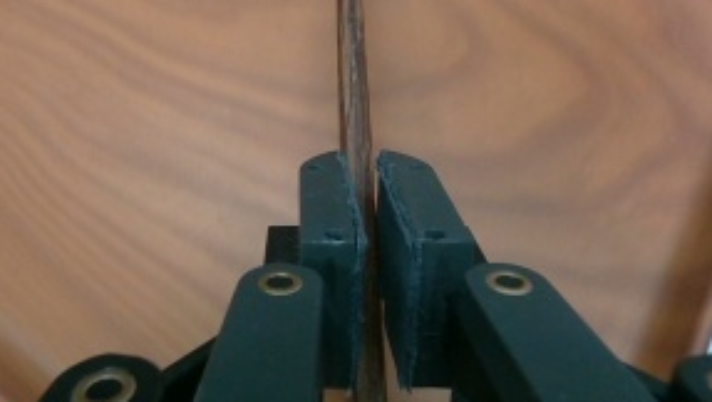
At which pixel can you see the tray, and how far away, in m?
(60, 78), 0.153 m

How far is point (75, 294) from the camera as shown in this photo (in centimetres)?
13.0

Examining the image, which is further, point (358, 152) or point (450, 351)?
point (358, 152)

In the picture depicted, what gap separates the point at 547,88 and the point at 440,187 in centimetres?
7.2

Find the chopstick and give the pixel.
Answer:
(353, 53)

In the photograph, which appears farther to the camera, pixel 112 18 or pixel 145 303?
pixel 112 18

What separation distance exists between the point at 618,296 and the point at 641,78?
61mm

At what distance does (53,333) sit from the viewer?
0.127 m

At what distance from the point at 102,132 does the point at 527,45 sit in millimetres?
123

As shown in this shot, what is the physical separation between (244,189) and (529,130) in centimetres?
7.6

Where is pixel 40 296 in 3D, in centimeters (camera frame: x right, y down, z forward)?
(-7.9, 2.4, 13.0)

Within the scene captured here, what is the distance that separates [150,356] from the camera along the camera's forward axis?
12.5 centimetres

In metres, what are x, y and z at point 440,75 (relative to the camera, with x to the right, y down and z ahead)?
(0.023, -0.035, 0.150)

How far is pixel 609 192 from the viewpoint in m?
0.137

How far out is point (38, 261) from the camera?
133 mm

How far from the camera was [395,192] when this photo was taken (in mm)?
93

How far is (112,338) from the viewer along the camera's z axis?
0.126m

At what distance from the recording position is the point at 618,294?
0.422ft
